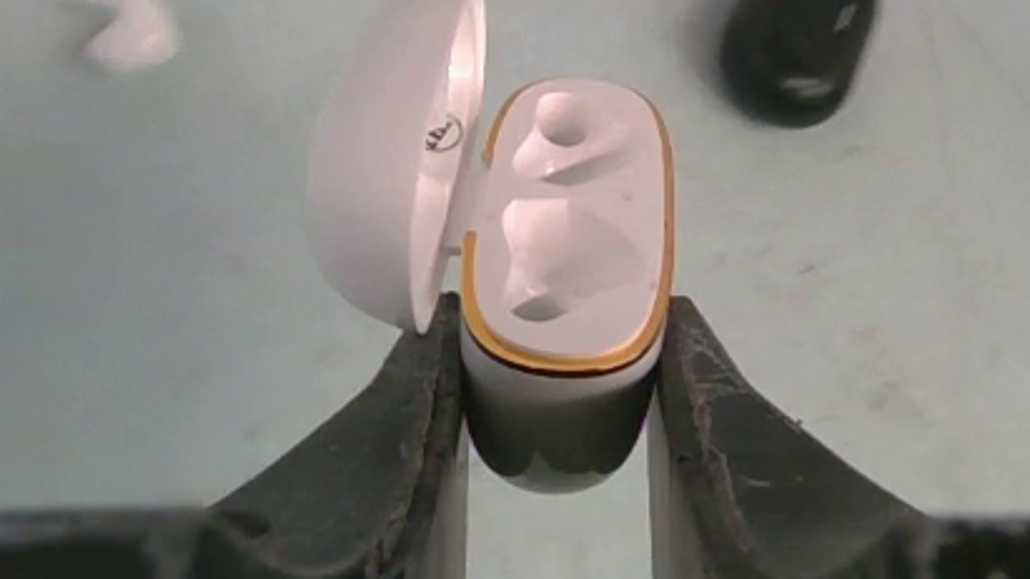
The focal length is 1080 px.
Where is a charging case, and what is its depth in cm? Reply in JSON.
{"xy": [535, 199], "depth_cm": 12.2}
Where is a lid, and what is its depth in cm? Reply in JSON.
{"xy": [402, 109], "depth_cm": 11.0}
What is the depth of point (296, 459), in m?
0.090
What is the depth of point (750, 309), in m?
0.271
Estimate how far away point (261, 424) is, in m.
0.216
